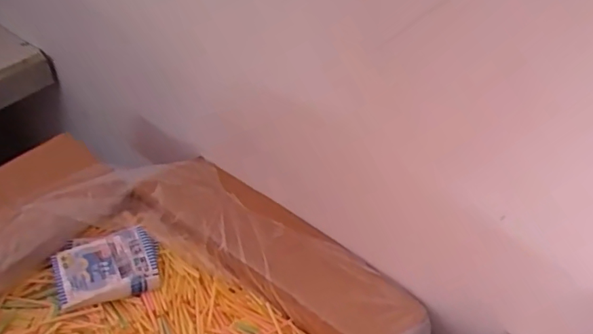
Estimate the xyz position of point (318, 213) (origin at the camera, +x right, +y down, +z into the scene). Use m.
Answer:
(0.040, 0.084, 0.887)

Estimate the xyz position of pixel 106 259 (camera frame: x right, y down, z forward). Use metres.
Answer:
(-0.216, 0.105, 0.557)

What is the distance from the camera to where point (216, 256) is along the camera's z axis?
57.5cm

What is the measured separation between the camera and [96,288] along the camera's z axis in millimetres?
533

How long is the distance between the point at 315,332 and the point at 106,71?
0.438 metres

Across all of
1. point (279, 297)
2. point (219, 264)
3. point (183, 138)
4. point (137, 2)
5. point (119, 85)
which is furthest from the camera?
point (183, 138)

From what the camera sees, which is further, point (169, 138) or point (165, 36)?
point (169, 138)

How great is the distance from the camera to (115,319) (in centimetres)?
53.0

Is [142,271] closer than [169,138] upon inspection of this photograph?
Yes

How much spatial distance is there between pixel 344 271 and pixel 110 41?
394mm

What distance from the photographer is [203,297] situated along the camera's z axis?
566 millimetres

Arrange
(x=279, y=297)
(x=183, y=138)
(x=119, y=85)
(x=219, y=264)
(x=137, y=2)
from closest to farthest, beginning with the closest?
1. (x=137, y=2)
2. (x=279, y=297)
3. (x=219, y=264)
4. (x=119, y=85)
5. (x=183, y=138)

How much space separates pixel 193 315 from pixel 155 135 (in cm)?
34.3

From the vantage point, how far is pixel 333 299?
535 millimetres

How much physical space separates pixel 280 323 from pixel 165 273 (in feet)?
0.472

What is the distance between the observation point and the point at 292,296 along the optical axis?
529 mm

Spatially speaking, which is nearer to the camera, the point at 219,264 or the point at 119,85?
the point at 219,264

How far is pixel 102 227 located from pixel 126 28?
23.5cm

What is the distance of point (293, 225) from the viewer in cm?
61.7

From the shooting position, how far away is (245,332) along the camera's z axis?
0.545m

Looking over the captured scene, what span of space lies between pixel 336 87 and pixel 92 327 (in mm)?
361

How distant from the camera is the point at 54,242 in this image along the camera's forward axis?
57.4 cm

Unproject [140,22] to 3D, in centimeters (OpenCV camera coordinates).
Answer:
(-16.8, -15.5, 53.0)
